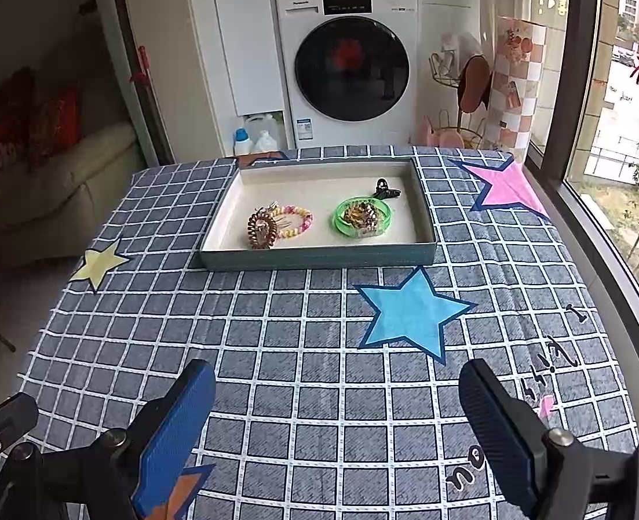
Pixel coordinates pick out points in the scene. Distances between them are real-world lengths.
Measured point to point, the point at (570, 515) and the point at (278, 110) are 1736 millimetres apart.
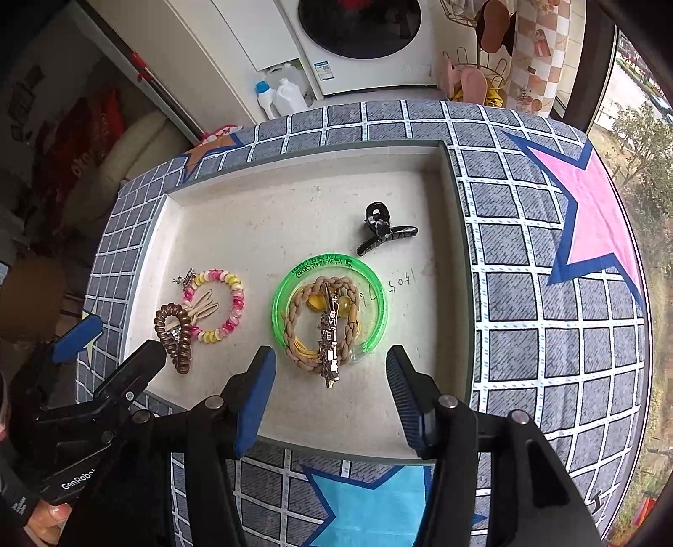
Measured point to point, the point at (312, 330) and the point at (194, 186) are 196 millimetres apart.
